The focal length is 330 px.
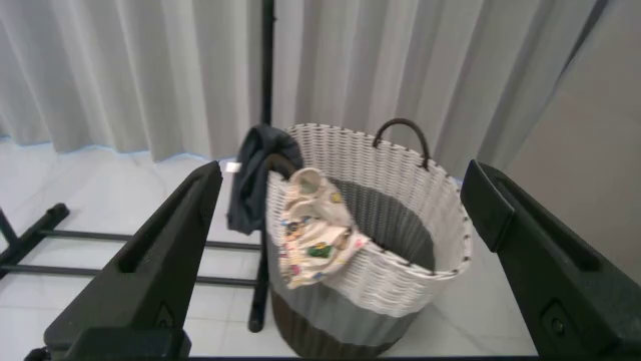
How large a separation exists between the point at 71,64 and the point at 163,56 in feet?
1.261

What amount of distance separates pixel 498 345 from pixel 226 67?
4.256 ft

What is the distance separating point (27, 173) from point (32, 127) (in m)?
0.303

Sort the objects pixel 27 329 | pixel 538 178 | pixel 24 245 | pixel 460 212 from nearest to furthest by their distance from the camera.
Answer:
pixel 460 212
pixel 27 329
pixel 24 245
pixel 538 178

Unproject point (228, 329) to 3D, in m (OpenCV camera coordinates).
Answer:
(-0.223, 0.374, 0.812)

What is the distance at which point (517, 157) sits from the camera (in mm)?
1206

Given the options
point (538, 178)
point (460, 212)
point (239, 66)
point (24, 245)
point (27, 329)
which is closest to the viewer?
point (460, 212)

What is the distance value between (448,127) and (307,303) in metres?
1.081

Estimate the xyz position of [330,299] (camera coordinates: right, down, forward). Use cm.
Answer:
(2.3, 21.5, 58.8)

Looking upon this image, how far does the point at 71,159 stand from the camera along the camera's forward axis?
4.393ft

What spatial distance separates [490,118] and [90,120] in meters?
1.746

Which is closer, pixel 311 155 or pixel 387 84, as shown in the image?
pixel 311 155

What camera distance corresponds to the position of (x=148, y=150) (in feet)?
4.841

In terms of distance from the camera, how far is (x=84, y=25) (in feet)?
3.865

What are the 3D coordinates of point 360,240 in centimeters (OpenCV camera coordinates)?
(6.5, 8.9, 48.8)

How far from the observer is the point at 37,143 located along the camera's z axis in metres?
1.409

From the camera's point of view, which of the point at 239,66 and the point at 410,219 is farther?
the point at 239,66

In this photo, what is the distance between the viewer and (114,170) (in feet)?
4.299

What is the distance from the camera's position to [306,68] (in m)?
1.240

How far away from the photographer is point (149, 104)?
1321 millimetres

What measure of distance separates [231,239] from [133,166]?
2.011 feet

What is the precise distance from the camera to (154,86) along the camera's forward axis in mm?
1295

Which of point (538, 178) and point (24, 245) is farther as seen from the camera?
point (538, 178)
